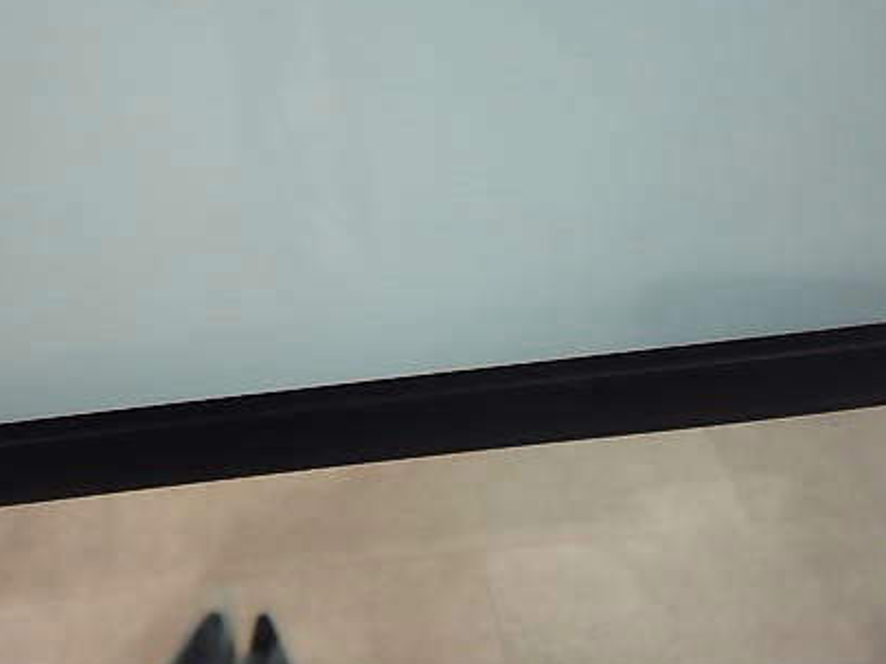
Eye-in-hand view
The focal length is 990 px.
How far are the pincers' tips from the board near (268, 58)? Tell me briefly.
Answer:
The gap is 25.9 cm.
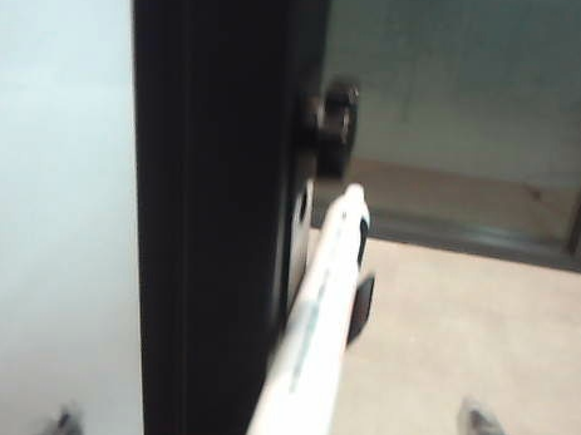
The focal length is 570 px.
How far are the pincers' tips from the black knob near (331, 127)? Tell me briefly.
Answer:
The gap is 5.6 cm.
